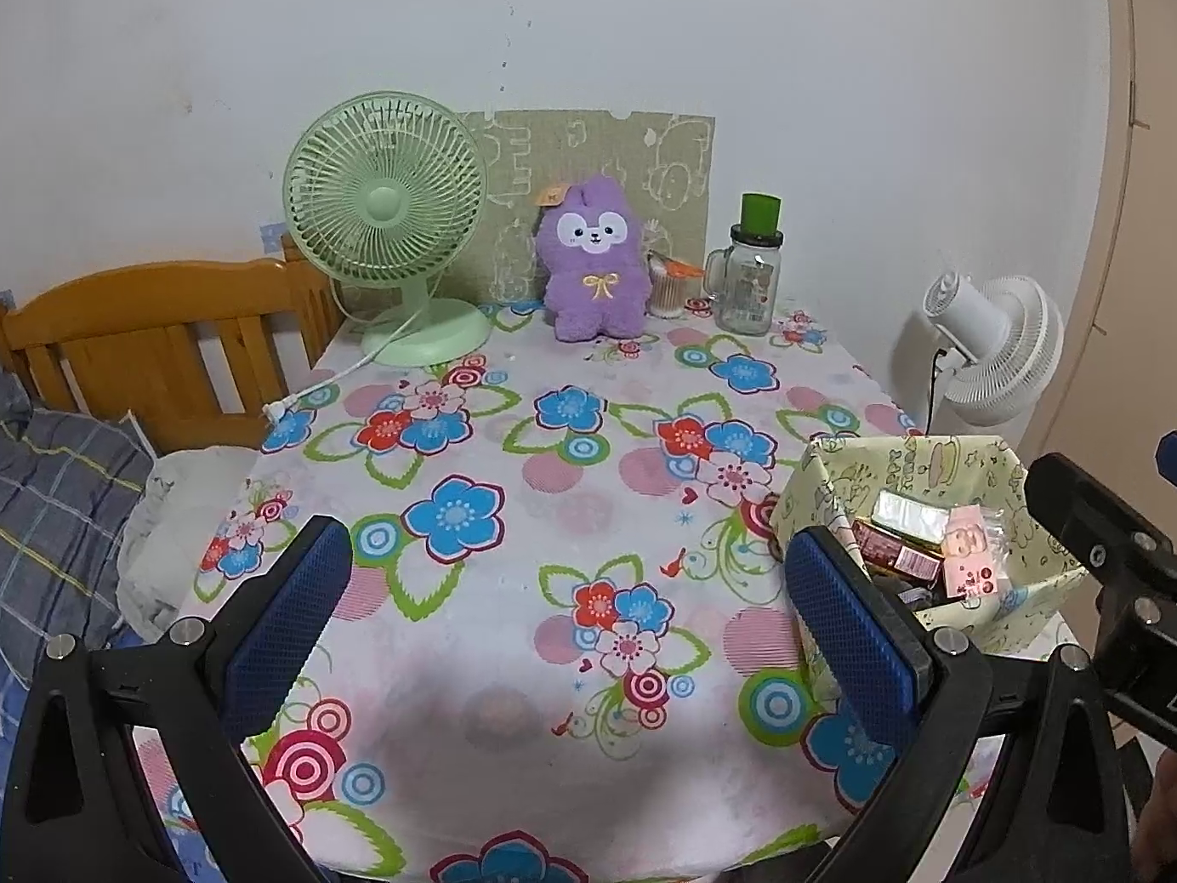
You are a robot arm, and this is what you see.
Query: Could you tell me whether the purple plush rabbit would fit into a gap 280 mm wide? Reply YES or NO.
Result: YES.
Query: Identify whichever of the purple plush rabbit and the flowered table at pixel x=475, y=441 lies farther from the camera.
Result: The purple plush rabbit.
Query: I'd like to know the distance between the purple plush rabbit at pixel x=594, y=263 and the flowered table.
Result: 280 mm.
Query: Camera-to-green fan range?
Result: 483 mm.
